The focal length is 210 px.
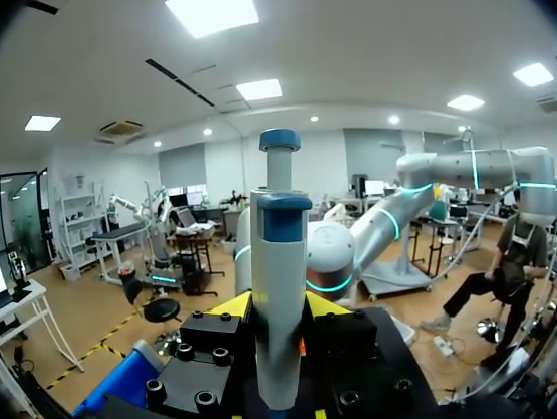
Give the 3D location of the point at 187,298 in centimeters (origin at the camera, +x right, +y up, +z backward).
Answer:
(-106.9, -104.4, -218.1)

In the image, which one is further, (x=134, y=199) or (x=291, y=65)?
(x=134, y=199)

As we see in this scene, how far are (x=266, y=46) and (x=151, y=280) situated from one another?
3121 mm

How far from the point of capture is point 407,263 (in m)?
2.133

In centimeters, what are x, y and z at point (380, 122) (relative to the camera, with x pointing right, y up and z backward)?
(241.9, 207.5, -433.2)

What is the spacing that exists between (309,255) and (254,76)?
8.948 feet

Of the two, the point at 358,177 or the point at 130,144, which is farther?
the point at 358,177

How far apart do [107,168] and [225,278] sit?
12.975ft

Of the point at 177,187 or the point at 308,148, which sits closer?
the point at 308,148

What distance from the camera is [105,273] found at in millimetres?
2398

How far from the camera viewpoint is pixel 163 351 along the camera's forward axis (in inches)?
50.48

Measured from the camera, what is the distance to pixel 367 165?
16.720 ft

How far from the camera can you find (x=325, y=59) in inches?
78.19

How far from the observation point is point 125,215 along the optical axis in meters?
4.335

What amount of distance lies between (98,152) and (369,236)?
543.2cm

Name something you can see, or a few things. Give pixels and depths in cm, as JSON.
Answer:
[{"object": "pipette", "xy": [278, 254], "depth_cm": 8.8}]

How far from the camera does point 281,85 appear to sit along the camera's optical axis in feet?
8.919

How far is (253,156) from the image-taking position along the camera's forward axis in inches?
209.54
